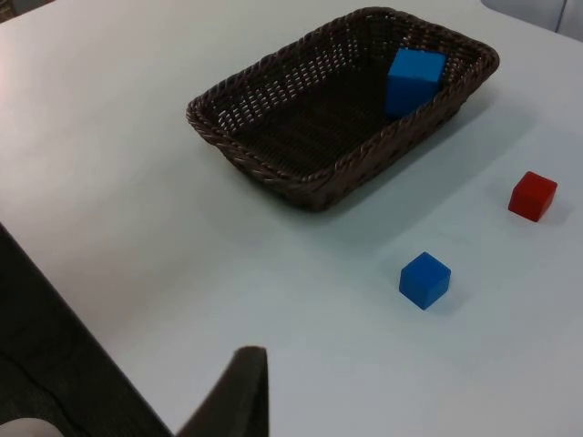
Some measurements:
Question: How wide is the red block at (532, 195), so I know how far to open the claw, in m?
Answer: about 0.037 meters

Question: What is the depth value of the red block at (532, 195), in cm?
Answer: about 51.5 centimeters

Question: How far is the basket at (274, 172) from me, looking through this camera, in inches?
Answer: about 19.3 inches

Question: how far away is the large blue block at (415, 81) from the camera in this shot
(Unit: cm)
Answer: about 58.0 centimeters

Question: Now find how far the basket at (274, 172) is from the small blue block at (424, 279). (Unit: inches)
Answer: about 6.2 inches

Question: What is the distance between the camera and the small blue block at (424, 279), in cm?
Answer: about 45.8 centimeters

